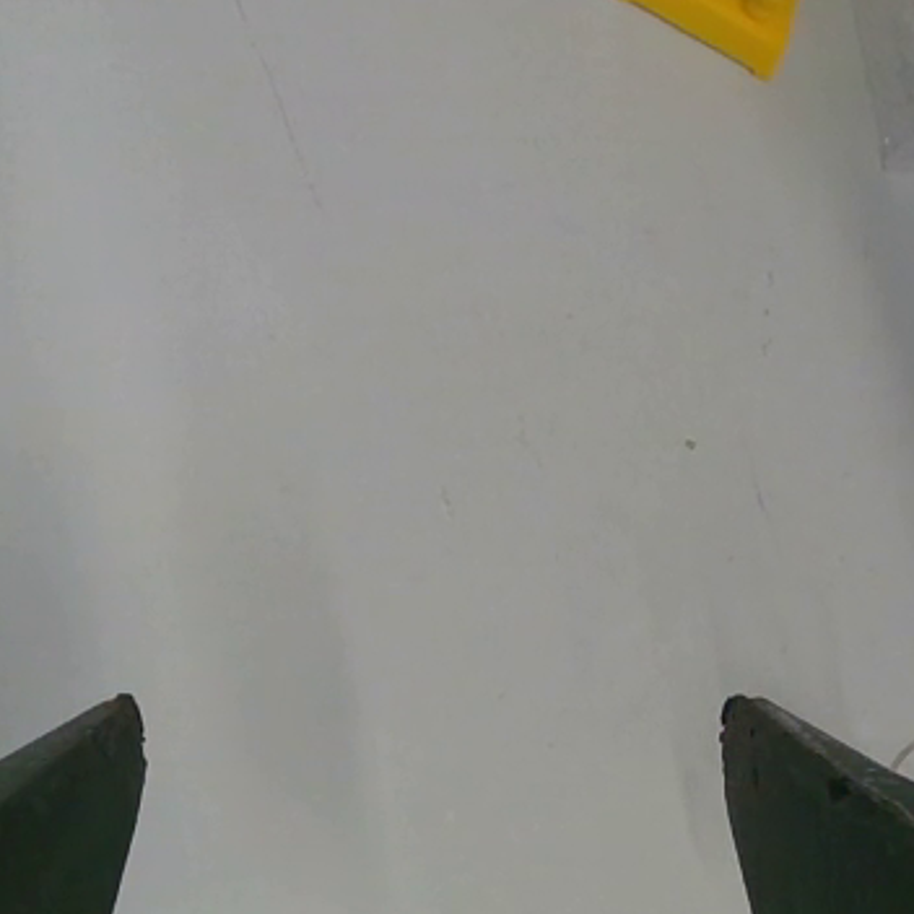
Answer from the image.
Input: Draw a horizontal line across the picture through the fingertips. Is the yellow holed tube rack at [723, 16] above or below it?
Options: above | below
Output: above
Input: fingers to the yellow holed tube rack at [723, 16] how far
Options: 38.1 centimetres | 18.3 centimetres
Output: 38.1 centimetres
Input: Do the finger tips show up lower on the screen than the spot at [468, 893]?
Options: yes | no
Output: no
